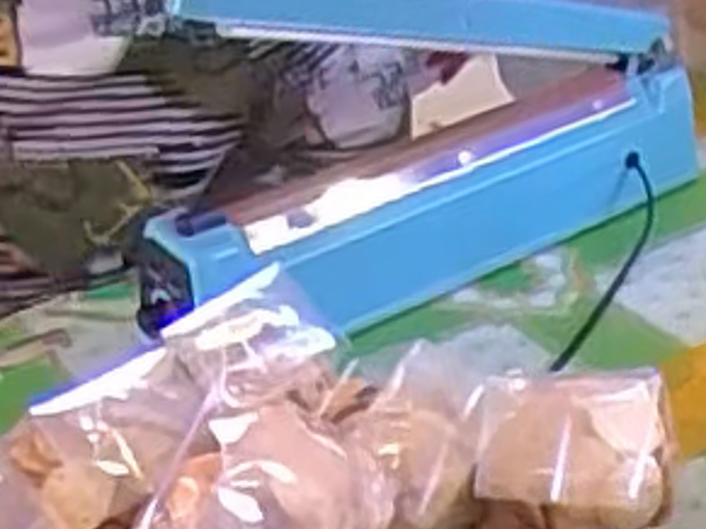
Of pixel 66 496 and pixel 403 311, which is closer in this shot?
pixel 66 496

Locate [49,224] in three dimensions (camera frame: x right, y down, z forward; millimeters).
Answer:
(-200, -26, 963)

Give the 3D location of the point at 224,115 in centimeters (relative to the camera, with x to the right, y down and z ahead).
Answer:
(-8.4, -9.8, 95.2)

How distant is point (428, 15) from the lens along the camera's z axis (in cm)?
83.0

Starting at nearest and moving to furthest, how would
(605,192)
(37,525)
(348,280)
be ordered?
(37,525) → (348,280) → (605,192)

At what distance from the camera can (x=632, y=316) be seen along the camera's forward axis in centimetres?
84.6

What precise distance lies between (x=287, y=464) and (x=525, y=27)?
15.92 inches

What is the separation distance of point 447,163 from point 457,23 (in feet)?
0.273

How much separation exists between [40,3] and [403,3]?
237 millimetres

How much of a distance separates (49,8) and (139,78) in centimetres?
7.0

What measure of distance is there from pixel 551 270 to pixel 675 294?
83mm

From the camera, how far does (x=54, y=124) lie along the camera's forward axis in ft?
3.052

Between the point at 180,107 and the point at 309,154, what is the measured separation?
0.417 feet

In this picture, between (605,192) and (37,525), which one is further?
(605,192)

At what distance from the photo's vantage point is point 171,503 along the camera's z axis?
0.567m

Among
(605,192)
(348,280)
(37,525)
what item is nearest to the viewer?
(37,525)

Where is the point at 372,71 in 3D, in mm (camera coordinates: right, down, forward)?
(14, -134, 1003)

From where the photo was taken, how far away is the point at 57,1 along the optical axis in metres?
0.866

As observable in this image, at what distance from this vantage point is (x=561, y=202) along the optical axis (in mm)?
918

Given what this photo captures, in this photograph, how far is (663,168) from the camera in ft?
3.159

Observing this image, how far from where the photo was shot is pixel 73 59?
0.890 metres

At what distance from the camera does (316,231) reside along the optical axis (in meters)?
0.823

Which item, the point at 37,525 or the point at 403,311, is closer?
the point at 37,525
